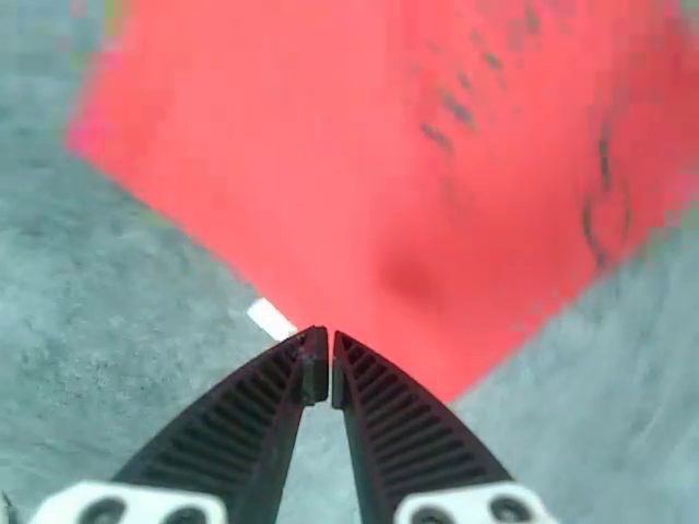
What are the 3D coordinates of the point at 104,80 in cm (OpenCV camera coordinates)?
(-8.0, -5.7, 15.4)

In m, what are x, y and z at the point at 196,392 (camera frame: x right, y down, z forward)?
(-0.067, 0.053, 0.201)

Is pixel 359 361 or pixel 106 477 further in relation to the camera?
pixel 106 477

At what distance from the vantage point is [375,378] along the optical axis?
11.5 centimetres

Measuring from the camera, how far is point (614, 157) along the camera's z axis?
16.2 centimetres

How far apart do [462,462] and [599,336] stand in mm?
126

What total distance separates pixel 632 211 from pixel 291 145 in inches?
4.65

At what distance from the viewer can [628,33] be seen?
148 millimetres

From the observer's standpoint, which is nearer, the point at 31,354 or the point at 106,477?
the point at 31,354

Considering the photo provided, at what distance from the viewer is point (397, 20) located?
147 millimetres

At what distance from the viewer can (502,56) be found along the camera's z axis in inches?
5.94

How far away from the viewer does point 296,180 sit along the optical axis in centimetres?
16.6

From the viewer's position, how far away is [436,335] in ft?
0.620

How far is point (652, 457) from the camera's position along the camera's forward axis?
21.2 cm

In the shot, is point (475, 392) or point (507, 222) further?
point (475, 392)

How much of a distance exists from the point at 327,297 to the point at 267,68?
8.1 cm

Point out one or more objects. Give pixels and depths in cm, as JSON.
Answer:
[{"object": "small white tag", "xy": [270, 319], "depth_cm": 18.7}]

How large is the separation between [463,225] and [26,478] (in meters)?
0.221
